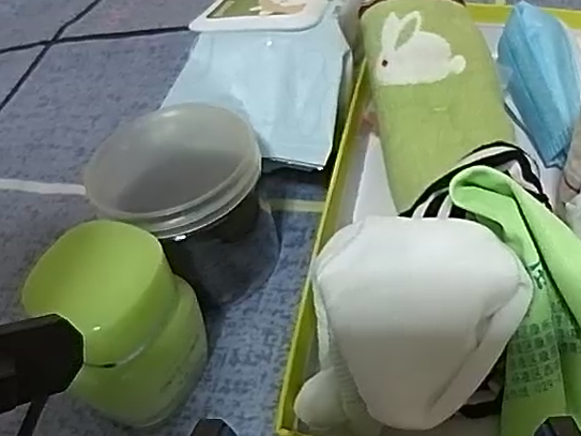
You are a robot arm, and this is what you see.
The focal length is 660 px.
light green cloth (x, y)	column 571, row 306
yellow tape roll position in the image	Not in the image.
